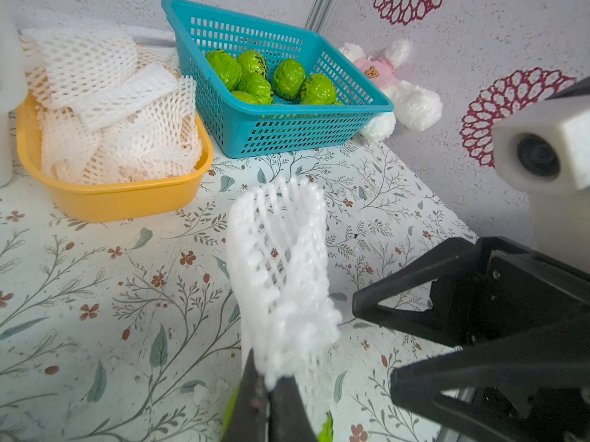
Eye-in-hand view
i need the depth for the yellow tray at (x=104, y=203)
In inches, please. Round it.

~9 in

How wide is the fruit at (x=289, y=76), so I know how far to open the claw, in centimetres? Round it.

~6 cm

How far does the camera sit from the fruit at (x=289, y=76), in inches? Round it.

~19 in

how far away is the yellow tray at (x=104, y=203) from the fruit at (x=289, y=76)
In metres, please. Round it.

~0.41 m

